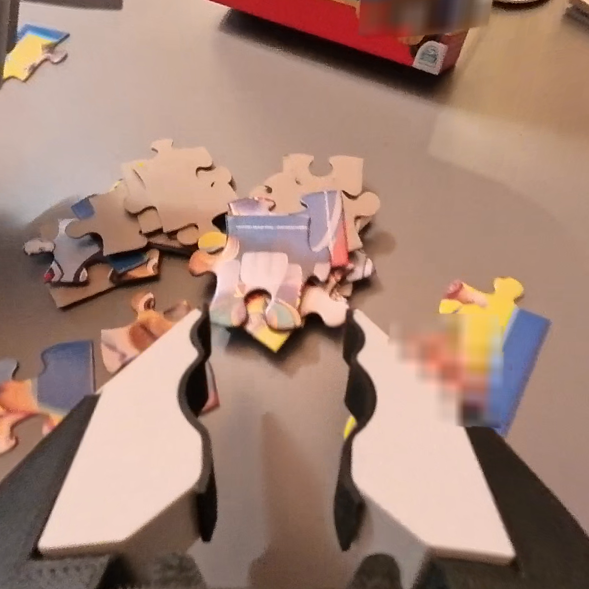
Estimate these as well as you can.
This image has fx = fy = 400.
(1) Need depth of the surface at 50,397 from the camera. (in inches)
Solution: Depth: 7.0 in.
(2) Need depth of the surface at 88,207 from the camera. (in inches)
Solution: Depth: 9.0 in.
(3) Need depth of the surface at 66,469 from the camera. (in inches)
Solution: Depth: 2.7 in.
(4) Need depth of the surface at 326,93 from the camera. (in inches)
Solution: Depth: 11.0 in.
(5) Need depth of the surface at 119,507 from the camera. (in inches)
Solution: Depth: 2.4 in.
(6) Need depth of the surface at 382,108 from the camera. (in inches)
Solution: Depth: 10.6 in.
